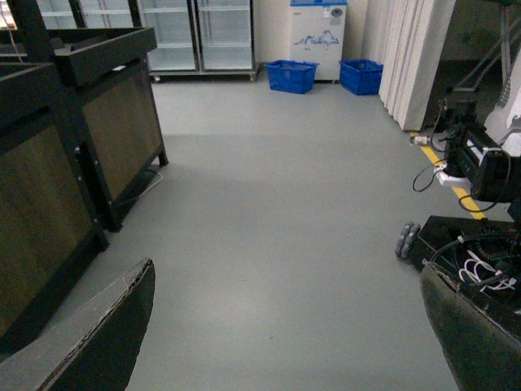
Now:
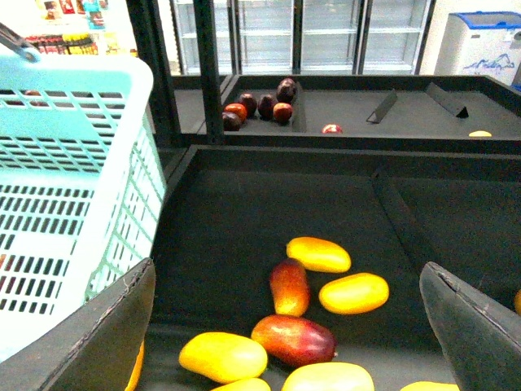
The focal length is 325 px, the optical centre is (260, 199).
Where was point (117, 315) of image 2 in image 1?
on the gripper
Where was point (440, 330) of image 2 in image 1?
on the gripper
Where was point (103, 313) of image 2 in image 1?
on the gripper
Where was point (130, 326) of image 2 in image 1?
on the gripper
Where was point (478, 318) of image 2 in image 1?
on the gripper
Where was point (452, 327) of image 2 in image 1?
on the gripper
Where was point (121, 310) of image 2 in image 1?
on the gripper
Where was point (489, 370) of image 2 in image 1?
on the gripper
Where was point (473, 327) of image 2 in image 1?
on the gripper
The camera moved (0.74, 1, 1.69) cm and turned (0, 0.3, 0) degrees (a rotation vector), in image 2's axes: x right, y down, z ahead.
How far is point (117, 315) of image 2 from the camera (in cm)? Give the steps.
Same point in image 1: it moves with the camera, so can't triangulate
Depth ≈ 7.8 cm
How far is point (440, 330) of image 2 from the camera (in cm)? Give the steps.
Same point in image 1: it moves with the camera, so can't triangulate
Depth ≈ 9.1 cm
